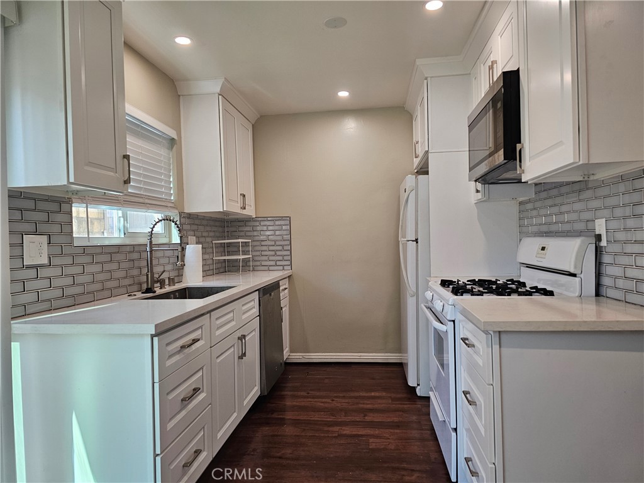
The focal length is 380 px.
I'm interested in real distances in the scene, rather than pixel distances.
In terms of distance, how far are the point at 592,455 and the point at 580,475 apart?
0.08 m

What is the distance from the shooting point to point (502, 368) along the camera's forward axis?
1309 mm

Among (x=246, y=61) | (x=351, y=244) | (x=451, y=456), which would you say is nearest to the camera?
(x=451, y=456)

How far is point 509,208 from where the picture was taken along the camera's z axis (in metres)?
2.67

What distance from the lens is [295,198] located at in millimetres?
3877

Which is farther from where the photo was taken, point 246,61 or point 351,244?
point 351,244

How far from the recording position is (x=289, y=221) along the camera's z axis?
389 cm

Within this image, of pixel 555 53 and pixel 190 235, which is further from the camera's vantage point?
pixel 190 235

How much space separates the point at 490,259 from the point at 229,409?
78.4 inches

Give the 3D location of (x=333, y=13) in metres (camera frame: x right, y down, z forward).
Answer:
(0.07, -1.28, 2.12)

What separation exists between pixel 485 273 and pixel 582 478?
157 centimetres

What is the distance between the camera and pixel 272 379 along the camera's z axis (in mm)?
3002

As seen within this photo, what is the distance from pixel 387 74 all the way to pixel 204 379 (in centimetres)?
251

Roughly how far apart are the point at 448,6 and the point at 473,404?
2.03 m

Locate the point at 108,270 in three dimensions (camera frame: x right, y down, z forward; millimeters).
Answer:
(-1214, 163, 2148)

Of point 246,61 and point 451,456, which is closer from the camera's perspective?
point 451,456

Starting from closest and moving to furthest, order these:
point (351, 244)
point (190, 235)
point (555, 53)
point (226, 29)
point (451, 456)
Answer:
point (555, 53), point (451, 456), point (226, 29), point (190, 235), point (351, 244)

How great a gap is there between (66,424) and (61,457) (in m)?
0.13

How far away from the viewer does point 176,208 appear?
9.62 feet

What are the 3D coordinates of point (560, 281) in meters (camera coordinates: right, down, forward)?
(1.16, 0.19, 1.84)

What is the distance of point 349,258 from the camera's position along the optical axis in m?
3.80

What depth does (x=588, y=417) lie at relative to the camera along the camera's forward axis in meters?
1.27

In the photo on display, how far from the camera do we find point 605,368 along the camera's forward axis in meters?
1.26
